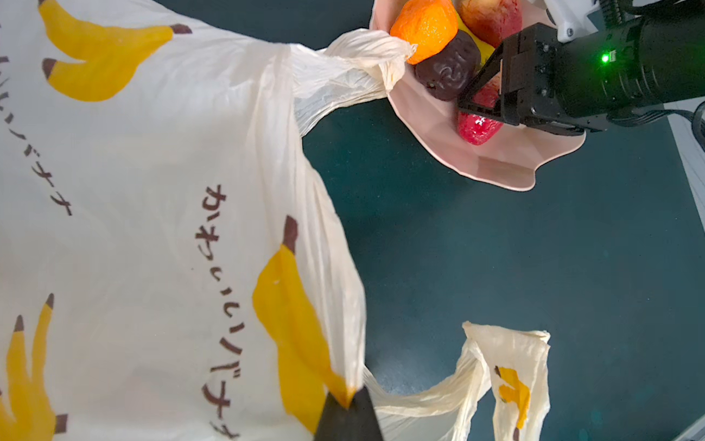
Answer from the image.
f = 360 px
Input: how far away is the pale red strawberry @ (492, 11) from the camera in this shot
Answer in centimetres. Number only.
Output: 35
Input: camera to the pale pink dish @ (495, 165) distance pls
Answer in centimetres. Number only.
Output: 35
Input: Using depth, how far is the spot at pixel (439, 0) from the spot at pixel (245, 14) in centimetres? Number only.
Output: 17
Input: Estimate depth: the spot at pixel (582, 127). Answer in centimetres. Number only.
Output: 28
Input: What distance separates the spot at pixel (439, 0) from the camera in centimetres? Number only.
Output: 32
